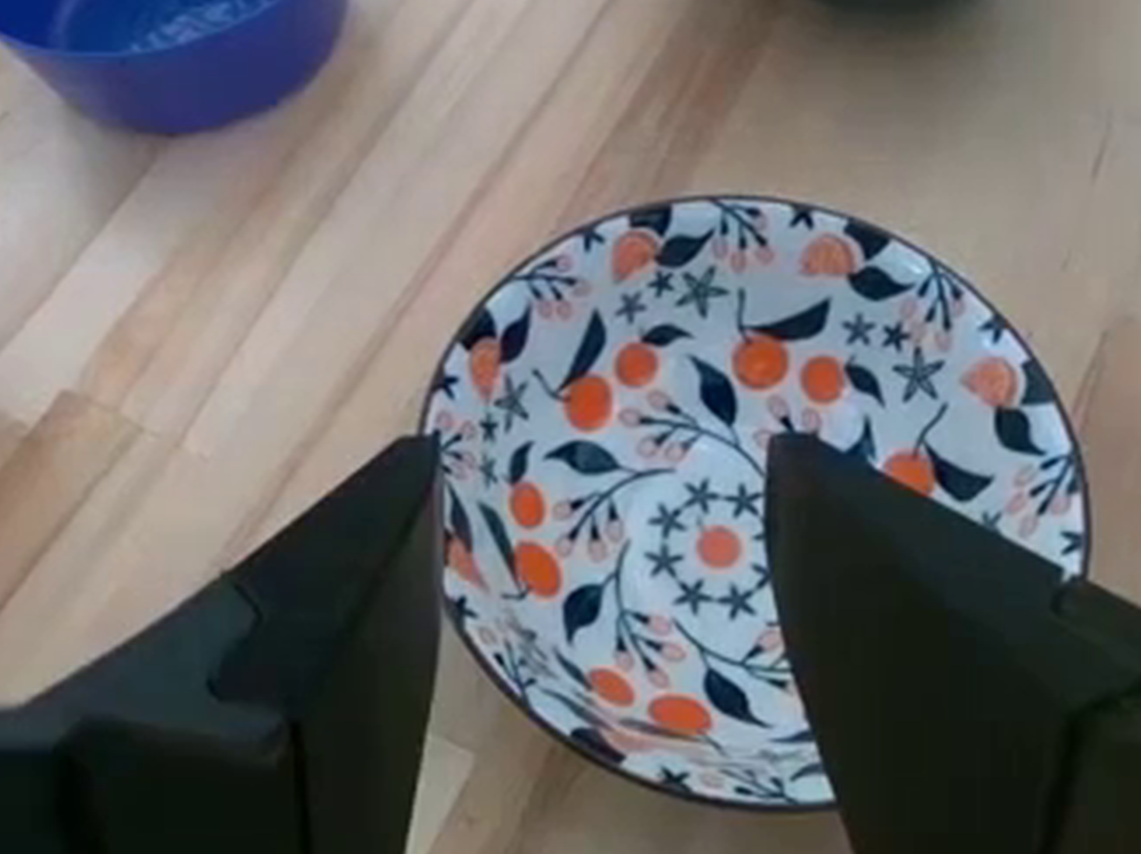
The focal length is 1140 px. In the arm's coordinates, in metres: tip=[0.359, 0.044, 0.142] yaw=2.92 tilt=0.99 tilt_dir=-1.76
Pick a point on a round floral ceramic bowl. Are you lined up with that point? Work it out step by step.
Round floral ceramic bowl: pixel (715, 323)
Spot straight below the gripper: (601, 753)
Offset right in the picture ≈ 0.031 m
Offset up in the picture ≈ 0.097 m
Picture right, in the arm's axes = (cos(yaw), sin(yaw)) = (cos(2.92), sin(2.92)) = (-0.976, 0.220)
Picture up, in the arm's axes = (-sin(yaw), cos(yaw)) = (-0.220, -0.976)
Move = offset right · picture right + offset up · picture up = 0.031 · (-0.976, 0.220) + 0.097 · (-0.220, -0.976) = (-0.052, -0.088) m
New position = tip + move = (0.359, 0.044) + (-0.052, -0.088) = (0.307, -0.044) m
Length of the move = √((-0.052)² + (-0.088)²) = 0.102 m
Lined up (within 0.02 m)? 0.102 ≥ 0.02, so no
